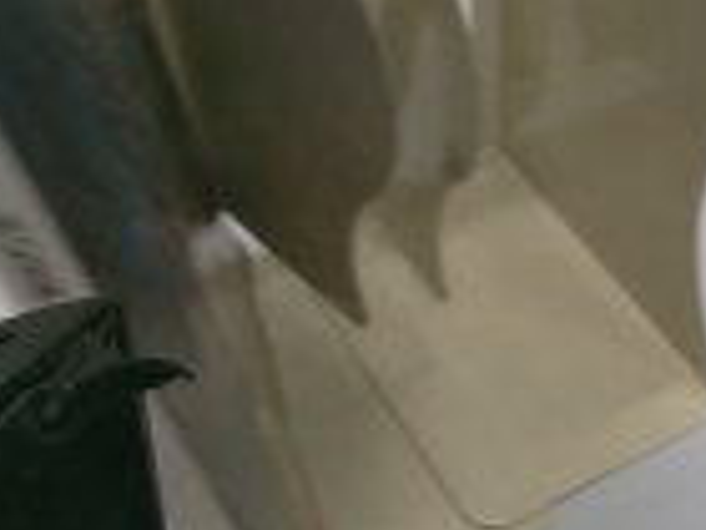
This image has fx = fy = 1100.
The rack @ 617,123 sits 31.3 cm from the camera.
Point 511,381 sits 32.8 cm from the camera.
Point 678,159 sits 29.0 cm from the camera.
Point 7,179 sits 10.5 cm from the camera.
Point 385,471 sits 31.3 cm from the camera.
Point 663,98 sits 28.6 cm from the camera.
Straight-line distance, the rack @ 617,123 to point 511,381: 8.3 cm.
